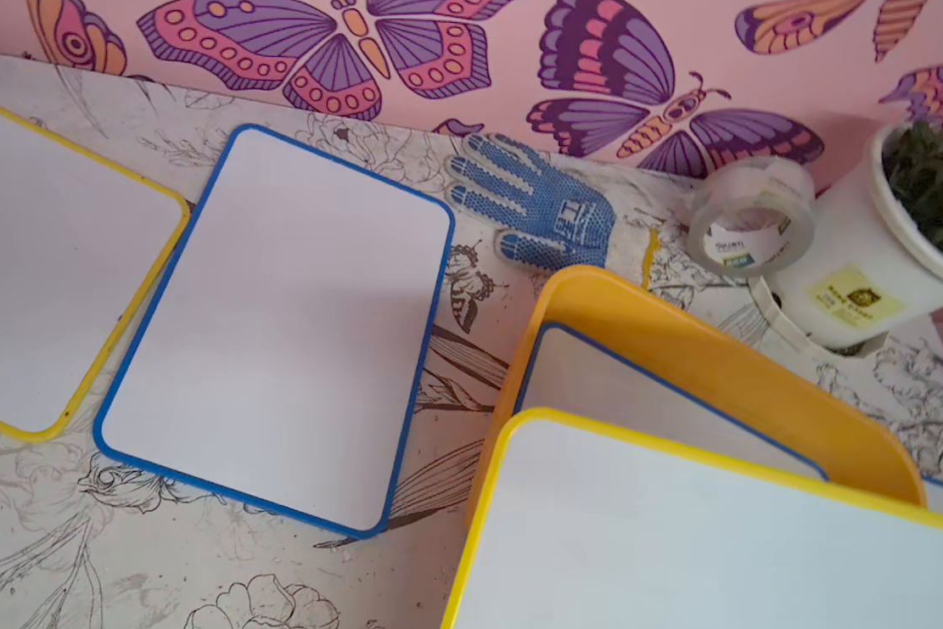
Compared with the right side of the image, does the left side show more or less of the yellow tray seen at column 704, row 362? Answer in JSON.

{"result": "less"}

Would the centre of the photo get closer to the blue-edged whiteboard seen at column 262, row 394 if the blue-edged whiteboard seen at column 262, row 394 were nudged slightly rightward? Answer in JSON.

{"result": "yes"}

